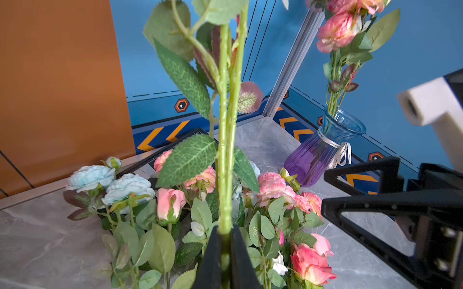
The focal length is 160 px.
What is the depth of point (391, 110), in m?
0.482
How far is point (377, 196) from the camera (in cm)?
12.4
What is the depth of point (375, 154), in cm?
53.5
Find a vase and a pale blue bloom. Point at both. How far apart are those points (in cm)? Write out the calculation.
Vase: pixel (309, 160), depth ≈ 45.7 cm
Pale blue bloom: pixel (90, 176), depth ≈ 26.4 cm
Offset in the image plane ≈ 45.5 cm
Depth offset = 45.7 - 26.4 = 19.3 cm
Distance = √(offset in the image plane² + depth offset²) = √(45.5² + 19.3²) = 49.4 cm
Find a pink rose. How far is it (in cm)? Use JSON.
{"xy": [322, 246], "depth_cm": 33.5}
